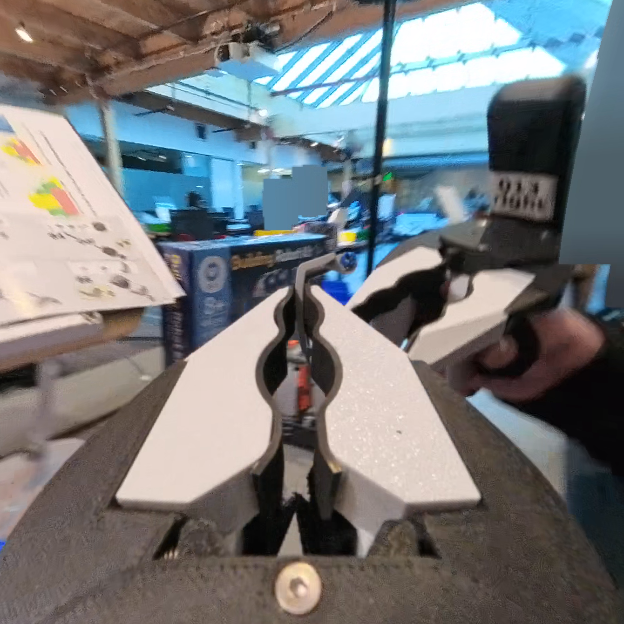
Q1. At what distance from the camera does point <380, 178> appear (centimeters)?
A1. Around 169.7 cm.

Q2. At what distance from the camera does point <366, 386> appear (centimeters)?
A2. Around 8.7 cm.

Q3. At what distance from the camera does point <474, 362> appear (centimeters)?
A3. Around 21.2 cm.

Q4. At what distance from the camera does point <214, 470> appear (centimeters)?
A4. Around 6.6 cm.

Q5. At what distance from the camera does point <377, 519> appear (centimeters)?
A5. Around 6.5 cm.

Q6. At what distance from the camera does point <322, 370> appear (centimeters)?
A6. Around 10.4 cm.

